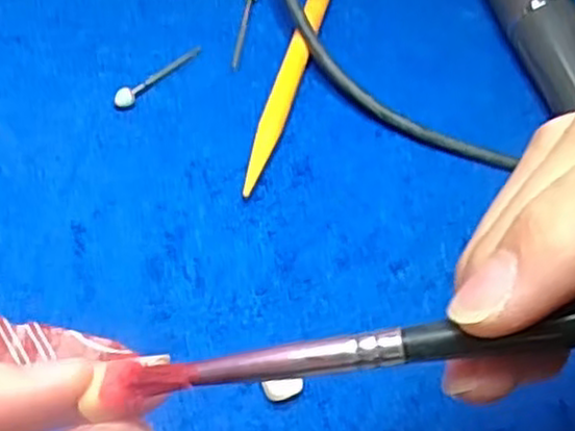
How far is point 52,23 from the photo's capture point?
291mm

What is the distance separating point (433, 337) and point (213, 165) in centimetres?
15.3

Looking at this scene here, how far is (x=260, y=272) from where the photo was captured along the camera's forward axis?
0.248 m

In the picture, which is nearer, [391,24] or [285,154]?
[285,154]

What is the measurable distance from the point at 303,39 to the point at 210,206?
78 mm

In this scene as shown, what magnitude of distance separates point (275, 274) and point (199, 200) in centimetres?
3.7

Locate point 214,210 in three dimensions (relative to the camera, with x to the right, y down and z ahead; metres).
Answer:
(-0.025, -0.002, 0.257)

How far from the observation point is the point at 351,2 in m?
0.317

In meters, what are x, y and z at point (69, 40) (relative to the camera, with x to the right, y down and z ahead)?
(-0.083, -0.067, 0.288)

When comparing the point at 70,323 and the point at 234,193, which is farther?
the point at 234,193

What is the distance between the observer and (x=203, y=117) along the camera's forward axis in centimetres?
27.6

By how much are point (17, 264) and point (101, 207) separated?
0.109 feet

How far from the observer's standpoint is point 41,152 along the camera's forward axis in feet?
0.848

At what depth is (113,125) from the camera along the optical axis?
26.7 cm

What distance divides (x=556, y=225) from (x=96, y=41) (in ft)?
0.721

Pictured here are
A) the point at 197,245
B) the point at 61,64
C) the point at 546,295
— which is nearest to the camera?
the point at 546,295

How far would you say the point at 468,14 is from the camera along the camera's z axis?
1.067 ft

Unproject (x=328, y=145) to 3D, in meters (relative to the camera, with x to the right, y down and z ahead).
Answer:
(0.014, -0.025, 0.278)

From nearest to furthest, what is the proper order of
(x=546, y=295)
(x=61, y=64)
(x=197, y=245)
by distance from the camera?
1. (x=546, y=295)
2. (x=197, y=245)
3. (x=61, y=64)

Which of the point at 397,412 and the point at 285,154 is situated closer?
the point at 397,412

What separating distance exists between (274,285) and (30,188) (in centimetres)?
8.8

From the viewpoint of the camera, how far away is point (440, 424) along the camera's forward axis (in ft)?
0.763

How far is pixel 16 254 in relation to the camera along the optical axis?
238 mm
